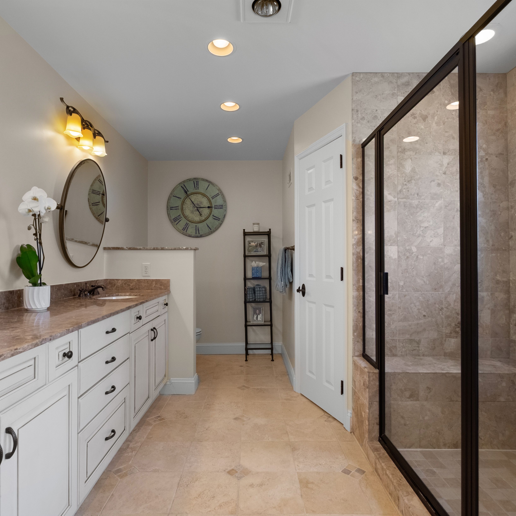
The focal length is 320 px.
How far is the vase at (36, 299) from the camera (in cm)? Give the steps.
Edge pixels: (23, 298), (50, 298)
Real size ≈ 14.5 cm
Size in the image = 50 - 23 = 27 px
Depth = focal length * real size / size in the image = 320 * 14.5 / 27 = 171.9 cm
